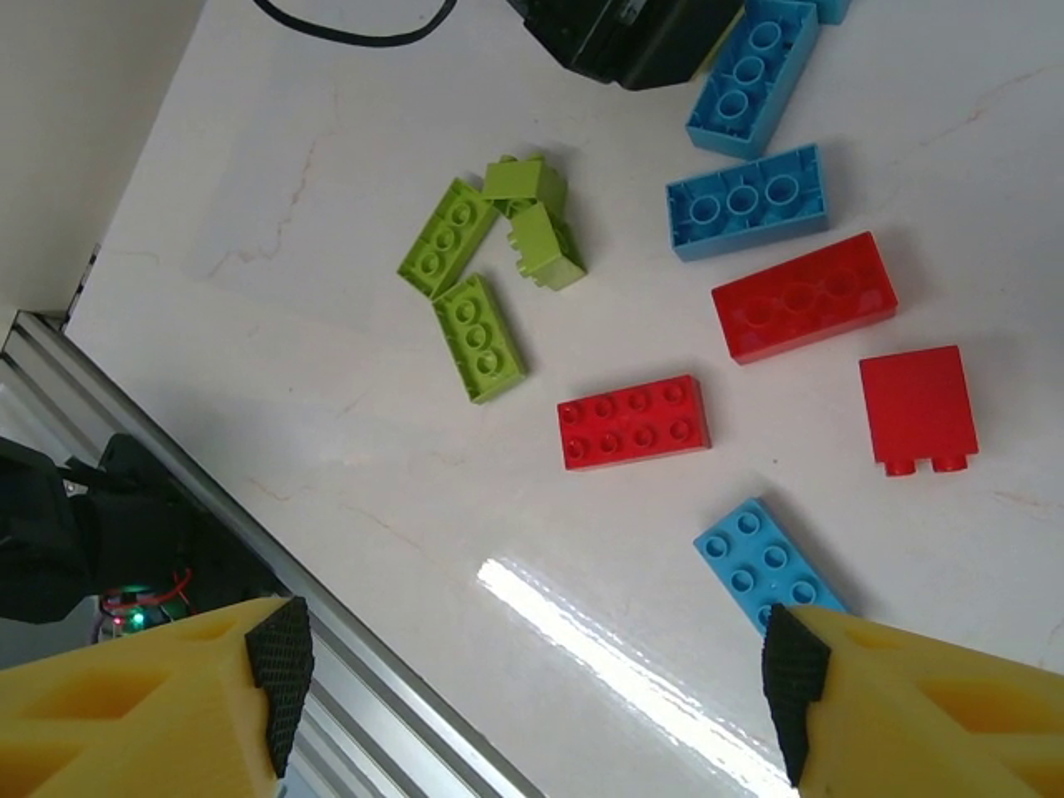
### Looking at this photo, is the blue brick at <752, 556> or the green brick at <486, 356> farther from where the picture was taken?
the green brick

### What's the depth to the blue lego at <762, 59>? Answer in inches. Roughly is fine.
~11 inches

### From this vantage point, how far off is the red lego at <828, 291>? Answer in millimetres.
~256 millimetres

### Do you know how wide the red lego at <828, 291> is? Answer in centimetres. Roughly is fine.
~3 centimetres

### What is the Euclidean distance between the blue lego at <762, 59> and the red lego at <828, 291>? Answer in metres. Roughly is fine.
~0.11 metres

